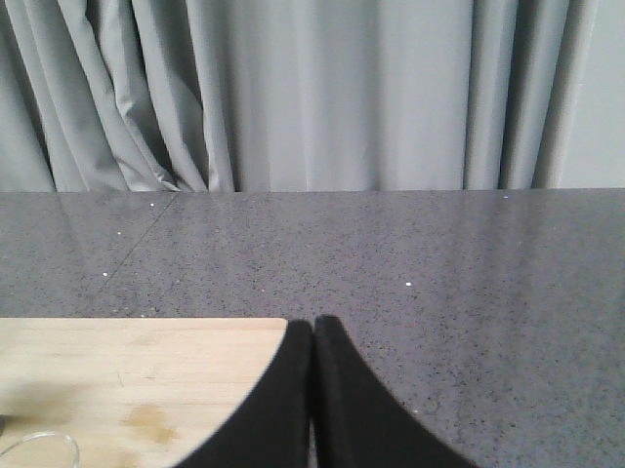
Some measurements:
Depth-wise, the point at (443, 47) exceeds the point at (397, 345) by 7.7 inches.
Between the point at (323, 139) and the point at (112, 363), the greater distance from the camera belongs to the point at (323, 139).
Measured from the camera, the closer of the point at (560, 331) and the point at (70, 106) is the point at (560, 331).
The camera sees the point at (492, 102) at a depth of 25.6 inches.
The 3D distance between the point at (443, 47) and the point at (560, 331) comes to 14.9 inches.
